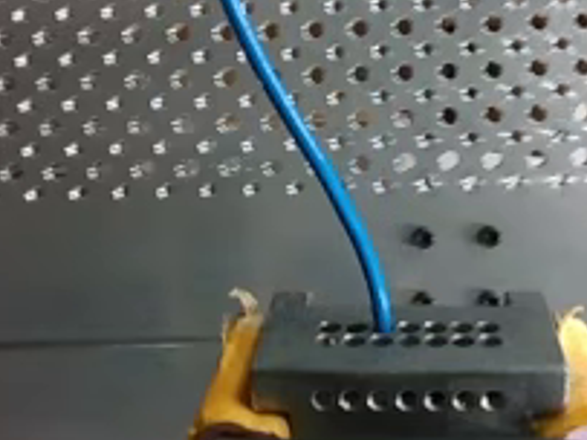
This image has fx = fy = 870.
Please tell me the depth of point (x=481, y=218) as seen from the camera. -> 38.9 centimeters.
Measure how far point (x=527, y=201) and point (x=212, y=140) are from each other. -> 14.6 centimeters.
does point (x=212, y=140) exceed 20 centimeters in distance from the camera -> Yes.
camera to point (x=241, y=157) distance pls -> 40.1 centimeters.
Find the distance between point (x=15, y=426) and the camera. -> 43.0 centimeters.
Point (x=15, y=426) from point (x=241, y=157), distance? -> 16.7 centimeters.
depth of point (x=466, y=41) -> 38.2 centimeters.
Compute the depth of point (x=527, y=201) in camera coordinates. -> 38.5 centimeters.
